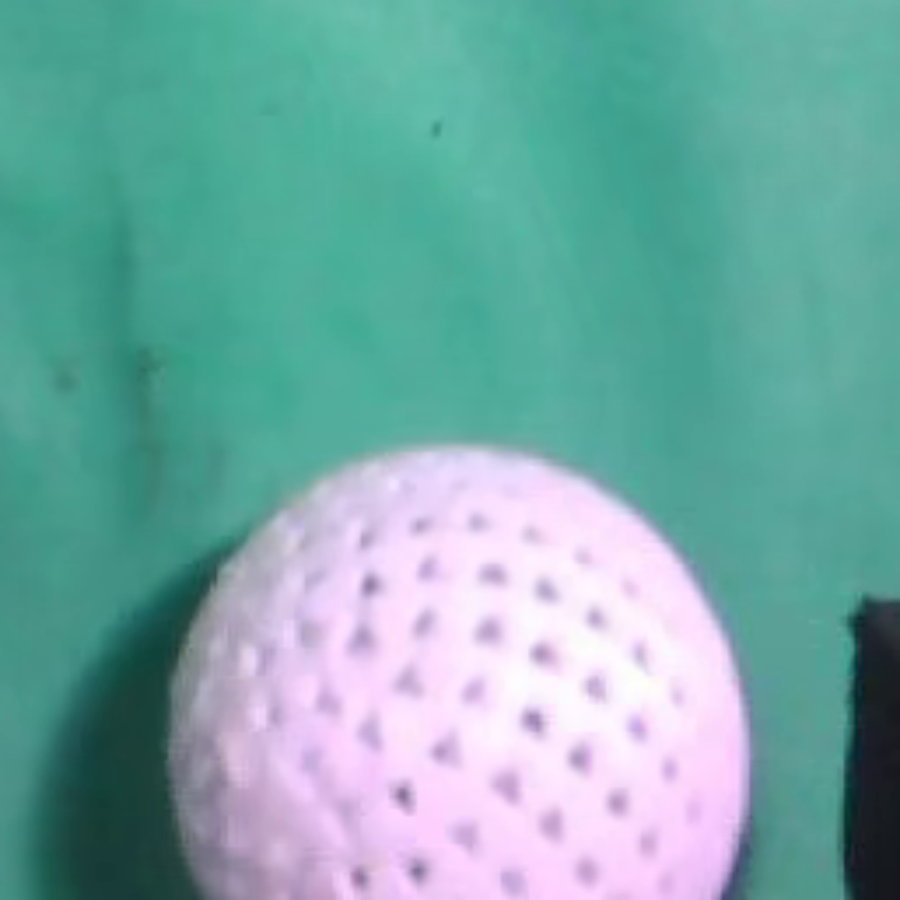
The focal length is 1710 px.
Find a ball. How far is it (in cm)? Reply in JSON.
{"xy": [457, 758], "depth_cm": 10.6}
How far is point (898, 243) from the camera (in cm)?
14.5
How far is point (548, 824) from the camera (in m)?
0.106
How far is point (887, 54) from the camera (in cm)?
14.5
